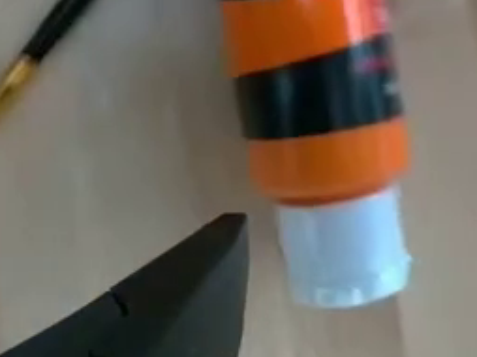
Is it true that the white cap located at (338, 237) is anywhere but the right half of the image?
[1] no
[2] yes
1
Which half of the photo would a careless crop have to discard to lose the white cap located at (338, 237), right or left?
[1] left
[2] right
2
